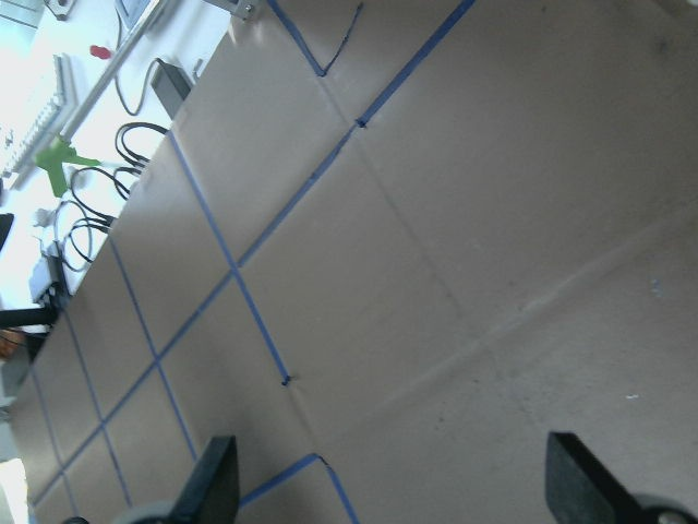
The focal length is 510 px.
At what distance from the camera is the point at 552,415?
39.5 cm

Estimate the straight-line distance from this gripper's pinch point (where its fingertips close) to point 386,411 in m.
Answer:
0.35

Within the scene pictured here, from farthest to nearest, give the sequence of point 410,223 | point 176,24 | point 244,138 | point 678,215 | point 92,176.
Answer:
point 92,176 → point 176,24 → point 244,138 → point 410,223 → point 678,215

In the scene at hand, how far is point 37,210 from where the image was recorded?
1.20 m

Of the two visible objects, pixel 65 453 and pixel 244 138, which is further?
pixel 65 453

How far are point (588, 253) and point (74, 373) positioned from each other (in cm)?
93.8

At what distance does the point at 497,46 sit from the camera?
410mm

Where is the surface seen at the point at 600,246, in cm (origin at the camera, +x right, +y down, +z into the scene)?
(18.1, -1.2, 36.8)

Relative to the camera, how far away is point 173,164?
2.329 feet

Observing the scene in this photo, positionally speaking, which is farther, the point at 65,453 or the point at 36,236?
the point at 36,236

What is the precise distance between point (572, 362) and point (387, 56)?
0.32 m

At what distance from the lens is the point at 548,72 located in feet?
1.27

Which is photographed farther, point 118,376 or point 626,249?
point 118,376

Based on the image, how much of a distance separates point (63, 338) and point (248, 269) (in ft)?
1.91

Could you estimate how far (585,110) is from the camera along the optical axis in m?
0.37

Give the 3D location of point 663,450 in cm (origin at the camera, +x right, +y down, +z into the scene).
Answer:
(21.5, 13.0, 34.7)

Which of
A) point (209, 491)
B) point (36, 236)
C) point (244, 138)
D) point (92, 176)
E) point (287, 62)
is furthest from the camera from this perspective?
point (36, 236)

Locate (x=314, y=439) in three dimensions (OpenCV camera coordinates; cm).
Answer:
(-4.1, 19.6, 56.1)

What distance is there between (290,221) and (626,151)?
0.34m

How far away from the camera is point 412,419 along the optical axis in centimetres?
47.8

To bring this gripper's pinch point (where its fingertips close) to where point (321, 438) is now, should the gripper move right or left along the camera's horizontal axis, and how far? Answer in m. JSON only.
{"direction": "left", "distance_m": 0.045}

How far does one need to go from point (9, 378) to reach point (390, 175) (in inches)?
48.86

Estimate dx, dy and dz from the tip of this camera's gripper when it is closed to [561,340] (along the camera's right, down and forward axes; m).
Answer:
(0.149, 0.002, 0.228)

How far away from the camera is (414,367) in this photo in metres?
0.47

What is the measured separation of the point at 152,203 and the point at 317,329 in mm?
366

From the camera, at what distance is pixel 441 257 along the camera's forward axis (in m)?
0.45

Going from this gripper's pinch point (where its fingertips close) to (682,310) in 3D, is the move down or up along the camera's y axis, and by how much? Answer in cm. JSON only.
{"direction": "up", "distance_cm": 2.5}
